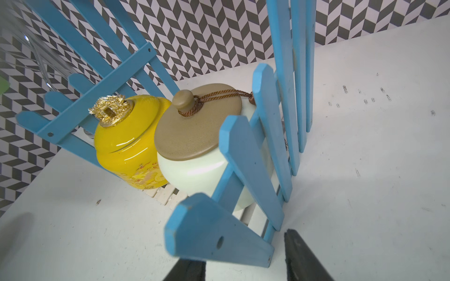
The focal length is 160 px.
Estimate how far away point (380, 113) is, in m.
0.241
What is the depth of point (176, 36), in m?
0.412
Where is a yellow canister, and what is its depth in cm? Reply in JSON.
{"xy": [124, 142], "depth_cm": 19.8}
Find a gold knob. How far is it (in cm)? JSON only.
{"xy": [183, 101], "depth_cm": 14.9}
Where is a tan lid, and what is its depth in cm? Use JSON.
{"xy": [186, 137], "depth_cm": 14.3}
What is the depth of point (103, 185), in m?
0.332
